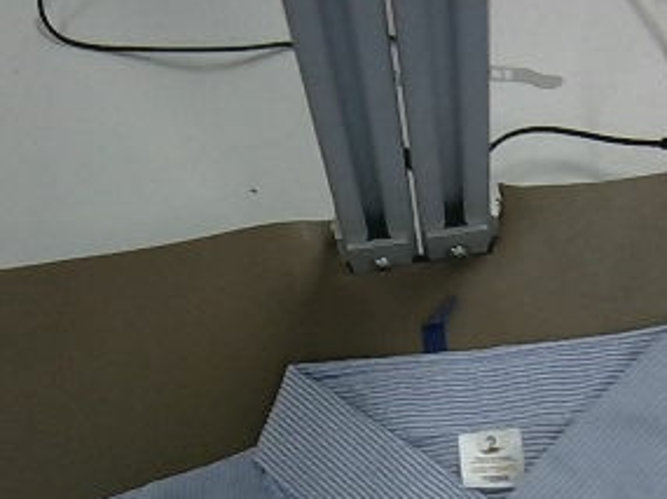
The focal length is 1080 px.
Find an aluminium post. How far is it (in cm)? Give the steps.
Position in the image: (387, 57)
Endpoints: (299, 59), (488, 47)
Size in pixels = sqrt((488 - 299)^2 + (59 - 47)^2) = 189 px
Physical size ≈ 6.0 cm
Depth = focal length * physical size / size in pixels = 1080 * 6.0 / 189 = 34.3 cm
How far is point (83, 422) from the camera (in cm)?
46.4
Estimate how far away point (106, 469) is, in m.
0.454
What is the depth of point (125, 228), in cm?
62.2
